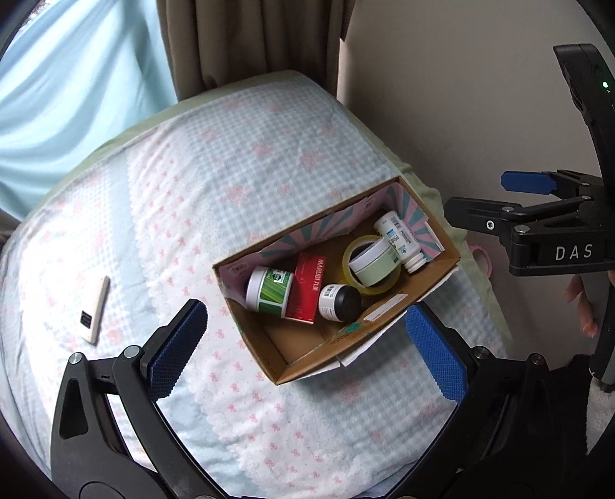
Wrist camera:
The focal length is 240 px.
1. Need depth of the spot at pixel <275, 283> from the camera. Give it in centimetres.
31.3 cm
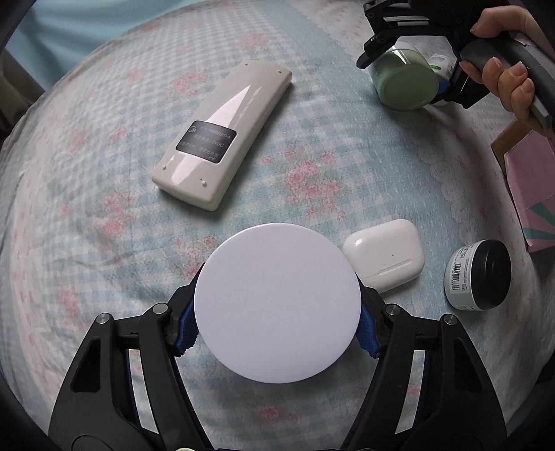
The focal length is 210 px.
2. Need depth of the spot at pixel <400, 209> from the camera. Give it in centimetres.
14.7 cm
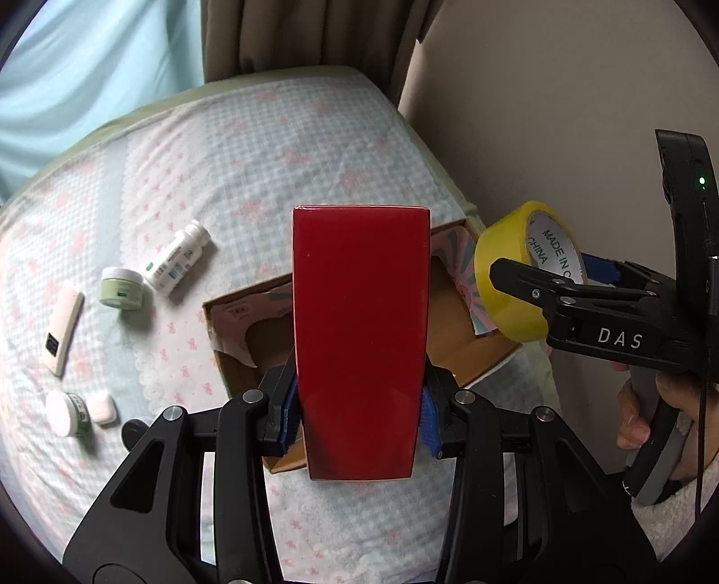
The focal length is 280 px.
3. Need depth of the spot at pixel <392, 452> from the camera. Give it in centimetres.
8.6 cm
